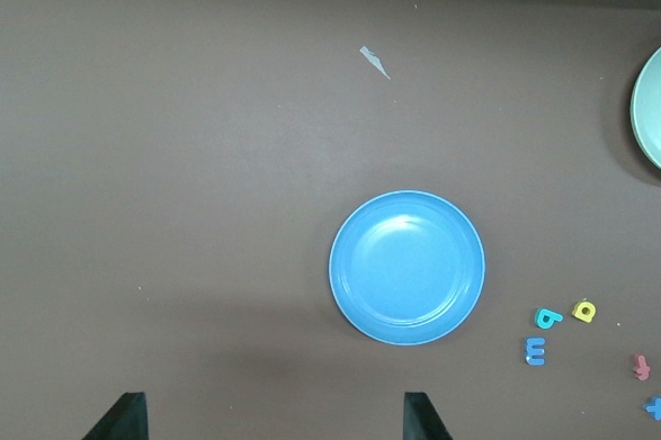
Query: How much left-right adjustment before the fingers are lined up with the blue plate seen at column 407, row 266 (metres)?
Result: 0.142 metres to the right
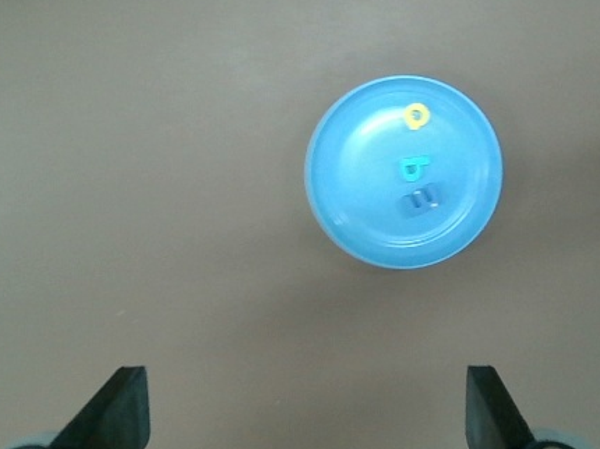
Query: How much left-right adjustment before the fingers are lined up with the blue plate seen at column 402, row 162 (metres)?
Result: 0.071 metres to the right
